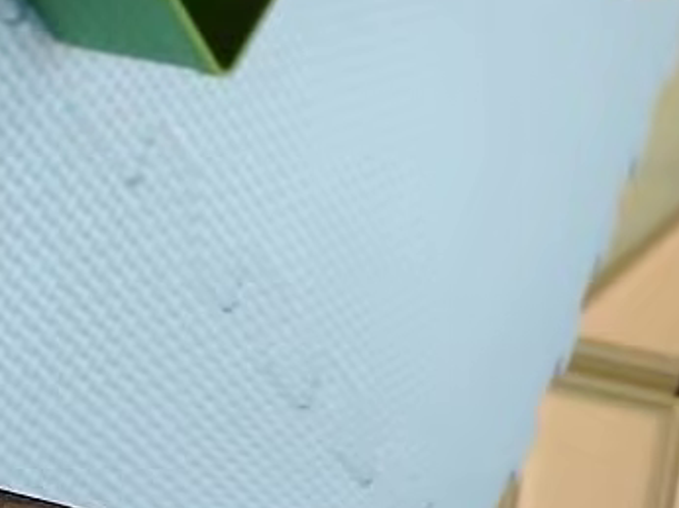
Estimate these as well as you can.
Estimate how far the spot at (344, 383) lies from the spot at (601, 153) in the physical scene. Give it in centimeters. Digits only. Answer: 23.0
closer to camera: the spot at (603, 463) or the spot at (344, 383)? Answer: spot at (344, 383)
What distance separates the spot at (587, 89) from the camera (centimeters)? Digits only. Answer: 63.9
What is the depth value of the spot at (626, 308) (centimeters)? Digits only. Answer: 192.2
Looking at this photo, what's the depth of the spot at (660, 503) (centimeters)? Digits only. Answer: 174.6
